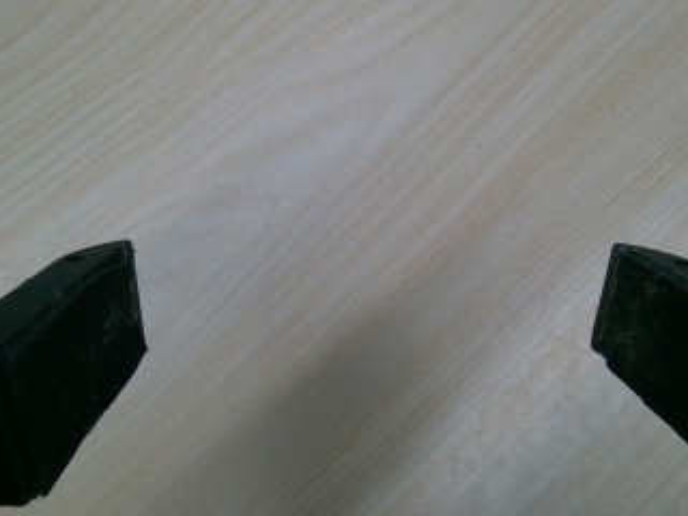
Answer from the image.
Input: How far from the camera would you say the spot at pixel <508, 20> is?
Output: Approximately 18.4 centimeters
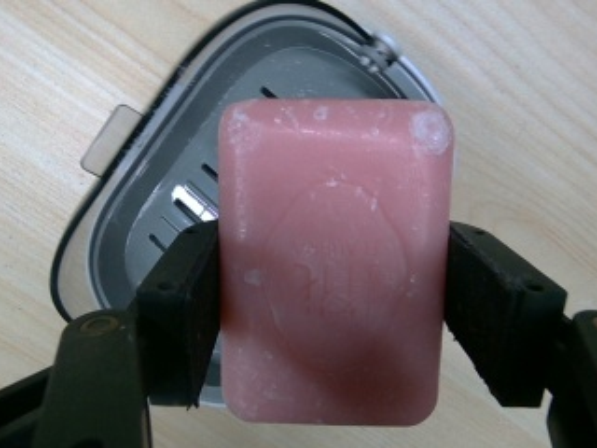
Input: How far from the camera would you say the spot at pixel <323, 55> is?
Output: Approximately 13.4 centimeters
